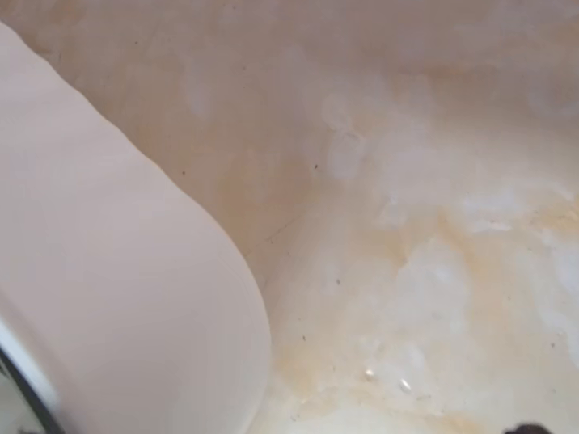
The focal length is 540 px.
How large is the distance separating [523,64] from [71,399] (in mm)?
157

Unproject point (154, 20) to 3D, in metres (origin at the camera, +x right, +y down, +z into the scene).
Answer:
(-0.056, -0.077, 0.218)

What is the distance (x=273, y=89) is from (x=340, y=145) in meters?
0.03

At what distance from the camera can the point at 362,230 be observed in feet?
0.64

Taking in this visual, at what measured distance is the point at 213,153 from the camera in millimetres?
211

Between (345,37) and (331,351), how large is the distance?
10.5 centimetres

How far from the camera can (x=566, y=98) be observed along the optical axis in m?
0.17

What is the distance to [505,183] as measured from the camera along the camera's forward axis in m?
0.18

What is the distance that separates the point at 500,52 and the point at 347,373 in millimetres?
114

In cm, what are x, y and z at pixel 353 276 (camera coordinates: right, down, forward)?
(2.3, 1.9, 19.5)

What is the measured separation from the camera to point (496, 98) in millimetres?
177

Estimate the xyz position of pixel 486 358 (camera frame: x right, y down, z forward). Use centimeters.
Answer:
(6.3, 4.2, 18.2)

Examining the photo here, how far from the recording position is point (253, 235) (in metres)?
0.21

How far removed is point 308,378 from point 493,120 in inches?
4.17

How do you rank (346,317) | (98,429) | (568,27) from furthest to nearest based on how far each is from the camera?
1. (346,317)
2. (568,27)
3. (98,429)

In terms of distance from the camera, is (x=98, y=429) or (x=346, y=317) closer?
(x=98, y=429)

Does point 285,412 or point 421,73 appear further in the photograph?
point 285,412

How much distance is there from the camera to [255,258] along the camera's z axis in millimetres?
208

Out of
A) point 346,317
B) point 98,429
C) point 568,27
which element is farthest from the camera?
point 346,317

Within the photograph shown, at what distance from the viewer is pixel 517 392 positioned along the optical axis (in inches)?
7.08

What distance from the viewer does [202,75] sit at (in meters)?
0.21
